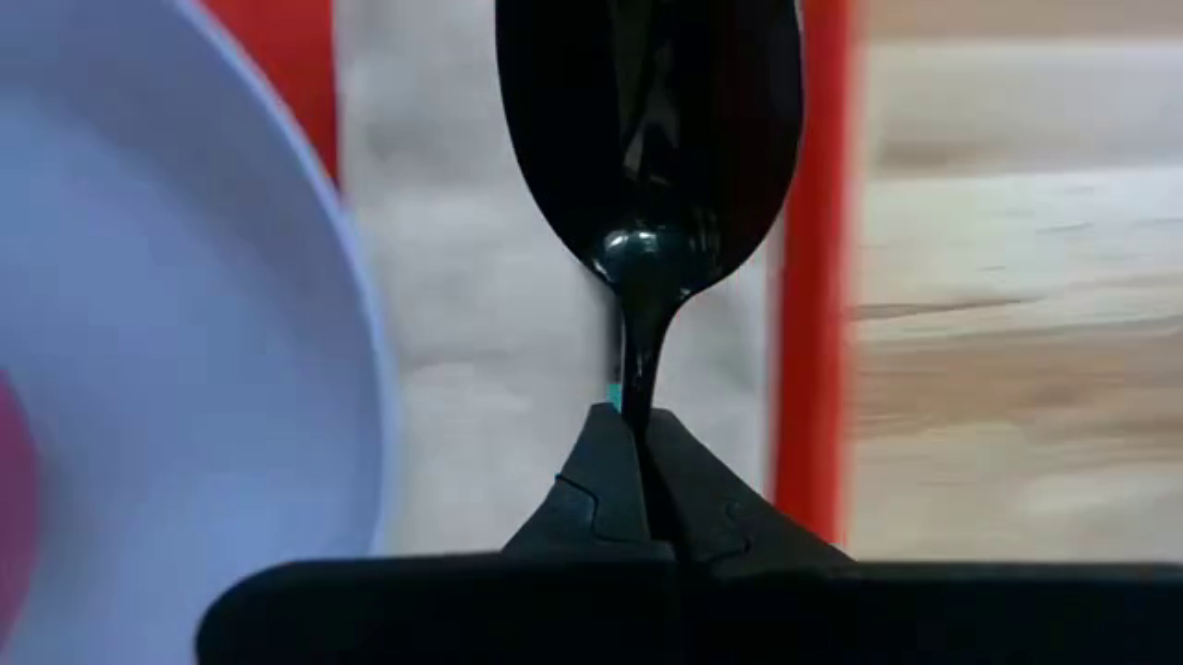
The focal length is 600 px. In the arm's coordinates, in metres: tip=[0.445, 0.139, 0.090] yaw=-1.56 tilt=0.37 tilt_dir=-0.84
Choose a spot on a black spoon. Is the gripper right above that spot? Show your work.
Black spoon: at (646, 150)
Spot straight below the gripper: (560, 374)
Offset right in the picture ≈ -0.004 m
Offset up in the picture ≈ 0.050 m
Picture right, in the arm's axes = (cos(yaw), sin(yaw)) = (cos(-1.56), sin(-1.56)) = (0.011, -1.000)
Picture up, in the arm's axes = (-sin(yaw), cos(yaw)) = (1.000, 0.011)
Move = offset right * picture right + offset up * picture up = -0.004 * (0.011, -1.000) + 0.050 * (1.000, 0.011) = (0.050, 0.005) m
Goal = tip + move = (0.445, 0.139) + (0.050, 0.005) = (0.495, 0.144) m
Distance to move = sqrt(0.050^2 + 0.005^2) = 0.050 m
Lined up (within 0.02 m)? 0.050 >= 0.02, so no
